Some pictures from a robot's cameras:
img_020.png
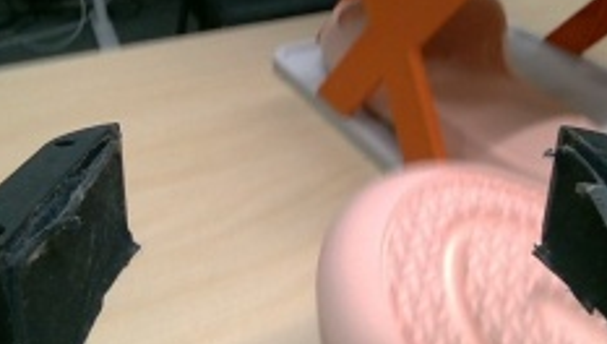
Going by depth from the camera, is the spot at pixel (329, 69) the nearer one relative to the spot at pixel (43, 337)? No
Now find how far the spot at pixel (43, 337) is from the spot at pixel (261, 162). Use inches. 11.5 inches
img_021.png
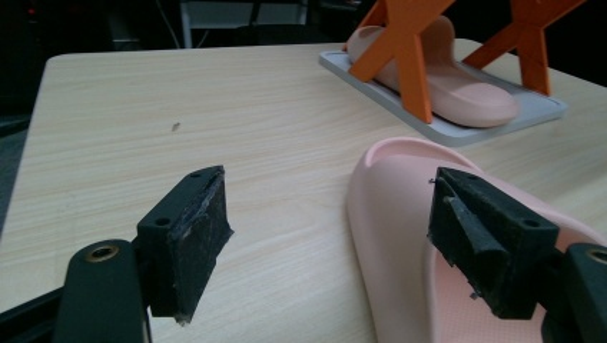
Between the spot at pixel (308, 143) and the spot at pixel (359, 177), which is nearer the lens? The spot at pixel (359, 177)
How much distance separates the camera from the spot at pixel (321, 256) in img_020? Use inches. 6.5 inches
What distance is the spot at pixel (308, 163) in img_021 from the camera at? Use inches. 10.5 inches
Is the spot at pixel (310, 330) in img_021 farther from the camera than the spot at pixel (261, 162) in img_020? No
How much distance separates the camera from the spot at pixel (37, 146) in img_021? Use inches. 9.7 inches
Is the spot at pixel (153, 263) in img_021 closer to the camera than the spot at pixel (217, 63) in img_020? Yes
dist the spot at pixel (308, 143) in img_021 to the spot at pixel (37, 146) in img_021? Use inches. 8.7 inches
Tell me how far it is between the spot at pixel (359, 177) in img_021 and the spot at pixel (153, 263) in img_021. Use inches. 6.4 inches
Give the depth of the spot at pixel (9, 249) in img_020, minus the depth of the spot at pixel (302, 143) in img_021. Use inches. -8.8 inches
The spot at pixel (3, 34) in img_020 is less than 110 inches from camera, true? Yes
